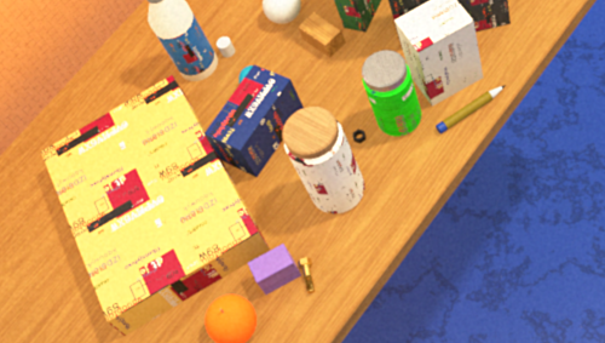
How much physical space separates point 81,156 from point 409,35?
0.484m

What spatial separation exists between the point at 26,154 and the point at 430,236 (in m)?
1.094

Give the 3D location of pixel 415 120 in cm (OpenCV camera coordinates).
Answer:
(14.7, -6.6, 120.3)

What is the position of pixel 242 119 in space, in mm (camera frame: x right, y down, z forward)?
(-79, -68, 1210)

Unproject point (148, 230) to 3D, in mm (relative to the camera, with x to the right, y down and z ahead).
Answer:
(-199, 77, 1188)

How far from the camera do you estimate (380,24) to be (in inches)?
52.08

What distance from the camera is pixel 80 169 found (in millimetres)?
1268

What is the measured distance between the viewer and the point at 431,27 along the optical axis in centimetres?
114.1

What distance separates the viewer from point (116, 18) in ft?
5.026

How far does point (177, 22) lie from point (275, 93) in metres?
0.174

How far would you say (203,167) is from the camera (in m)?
1.214

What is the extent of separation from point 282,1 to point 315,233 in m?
0.356

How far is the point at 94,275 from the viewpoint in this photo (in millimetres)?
1176

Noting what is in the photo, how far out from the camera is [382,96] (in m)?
1.138

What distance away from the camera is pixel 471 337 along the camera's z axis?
204.2 centimetres

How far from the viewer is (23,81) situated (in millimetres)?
1440
